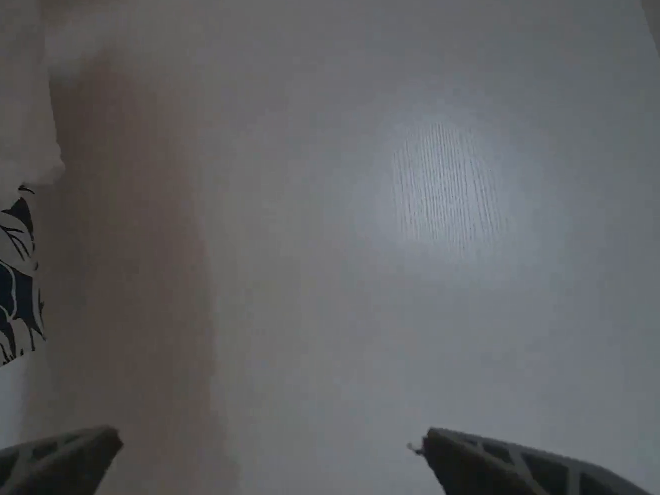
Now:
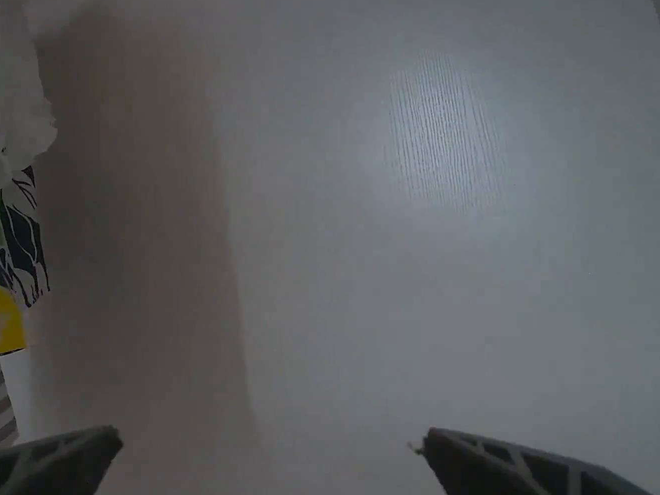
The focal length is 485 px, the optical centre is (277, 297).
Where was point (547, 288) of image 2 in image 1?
[548, 352]
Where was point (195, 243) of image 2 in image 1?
[179, 288]
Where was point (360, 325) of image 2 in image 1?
[350, 383]
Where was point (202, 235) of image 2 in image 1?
[187, 281]
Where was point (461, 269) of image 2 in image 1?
[458, 329]
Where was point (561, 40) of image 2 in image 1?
[568, 90]
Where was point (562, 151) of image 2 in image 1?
[567, 208]
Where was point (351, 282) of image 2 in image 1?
[342, 338]
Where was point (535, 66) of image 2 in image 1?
[539, 116]
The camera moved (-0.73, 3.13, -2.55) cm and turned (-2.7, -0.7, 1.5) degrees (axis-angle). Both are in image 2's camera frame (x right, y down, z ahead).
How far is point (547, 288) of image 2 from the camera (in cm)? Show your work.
Same point in image 1: (548, 352)
Lens distortion: too large to triangulate
Depth: about 43.0 cm
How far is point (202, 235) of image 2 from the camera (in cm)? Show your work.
Same point in image 1: (187, 281)
Lens distortion: small
Corrected for the turn = (187, 281) rotated by (2.7, 0.7, -1.5) degrees = (192, 260)
Disparity in y = 260 - 235 = 25 px
Pixels from centre = 260 - 297 = -37 px
Depth = (focal length * move down - pixels from centre * move ahead) / disparity = (485 * 3.13 - (-37) * (-2.55)) / 25 = (1518.05 - 94.35) / 25 = 1423.7 / 25 = 56.9 cm
